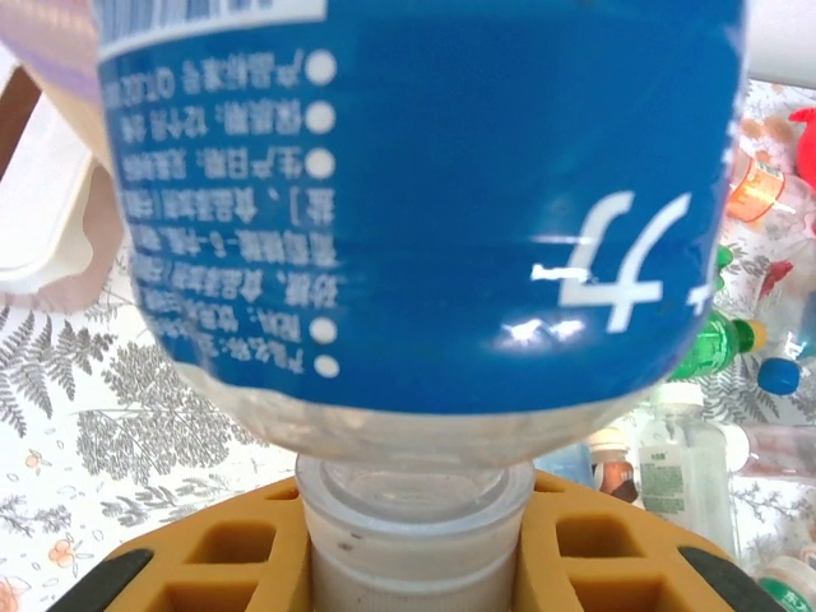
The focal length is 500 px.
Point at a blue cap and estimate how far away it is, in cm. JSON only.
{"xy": [778, 376], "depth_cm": 44.5}
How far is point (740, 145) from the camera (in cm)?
57.7
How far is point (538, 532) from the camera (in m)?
0.067
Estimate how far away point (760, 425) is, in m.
0.461
